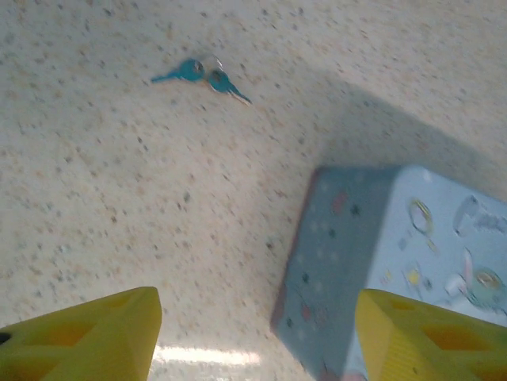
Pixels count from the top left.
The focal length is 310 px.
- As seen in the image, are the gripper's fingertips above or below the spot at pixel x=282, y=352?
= above
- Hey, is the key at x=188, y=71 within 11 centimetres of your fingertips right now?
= no
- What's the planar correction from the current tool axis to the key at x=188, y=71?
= left 4.1 centimetres, up 5.3 centimetres
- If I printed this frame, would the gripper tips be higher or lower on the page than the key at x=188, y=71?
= lower
